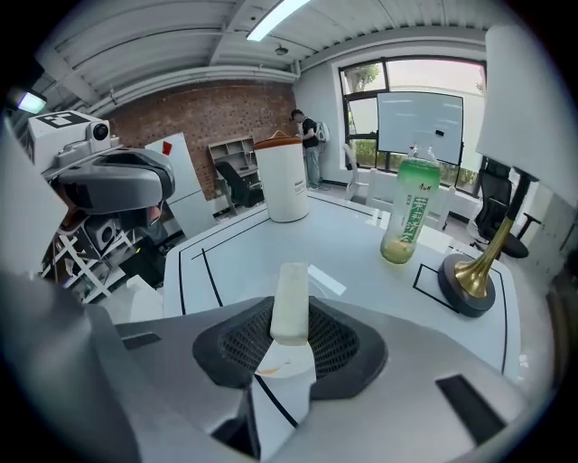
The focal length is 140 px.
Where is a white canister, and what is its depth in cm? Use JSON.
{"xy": [280, 156], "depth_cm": 29.5}
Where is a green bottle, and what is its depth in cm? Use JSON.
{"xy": [410, 211], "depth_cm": 15.9}
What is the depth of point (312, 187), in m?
2.940
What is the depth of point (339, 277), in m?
0.226
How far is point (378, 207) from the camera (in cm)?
61.6
